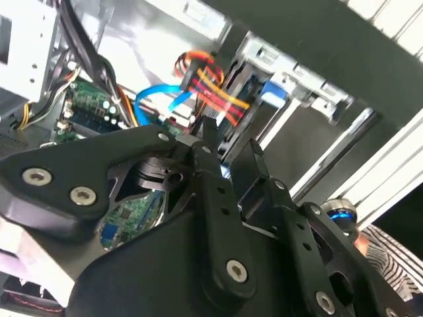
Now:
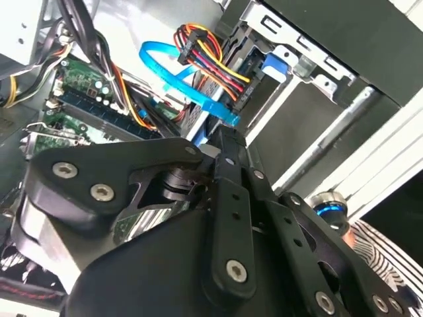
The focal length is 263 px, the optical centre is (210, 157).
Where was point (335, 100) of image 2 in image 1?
[334, 121]
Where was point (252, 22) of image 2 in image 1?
[249, 54]
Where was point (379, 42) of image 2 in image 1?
[374, 68]
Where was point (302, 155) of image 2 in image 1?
[304, 174]
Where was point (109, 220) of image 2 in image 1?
on the gripper
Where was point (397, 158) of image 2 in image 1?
[406, 164]
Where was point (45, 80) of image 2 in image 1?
[55, 102]
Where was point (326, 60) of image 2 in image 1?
[323, 86]
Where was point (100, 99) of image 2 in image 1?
[108, 118]
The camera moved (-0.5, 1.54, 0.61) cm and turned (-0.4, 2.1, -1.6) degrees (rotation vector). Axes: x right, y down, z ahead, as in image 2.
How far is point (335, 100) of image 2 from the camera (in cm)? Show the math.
Same point in image 1: (334, 121)
Lens distortion: small
With the camera's turn undone = (334, 121) rotated by (0.4, -2.1, 1.6) degrees = (323, 123)
Parallax in y = 123 - 100 = 23 px
Pixels from centre = 123 - 157 = -34 px
Depth = (focal length * move down - pixels from centre * move ahead) / parallax = (263 * 1.54 - (-34) * 0.61) / 23 = (405.02 - (-20.74)) / 23 = 425.76 / 23 = 18.5 cm
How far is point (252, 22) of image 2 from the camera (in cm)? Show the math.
Same point in image 1: (249, 54)
Lens distortion: small
With the camera's turn undone = (249, 54) rotated by (0.4, -2.1, 1.6) degrees = (242, 53)
Parallax in y = 53 - 22 = 31 px
Pixels from centre = 53 - 157 = -104 px
Depth = (focal length * move down - pixels from centre * move ahead) / parallax = (263 * 1.54 - (-104) * 0.61) / 31 = (405.02 - (-63.44)) / 31 = 468.46 / 31 = 15.1 cm
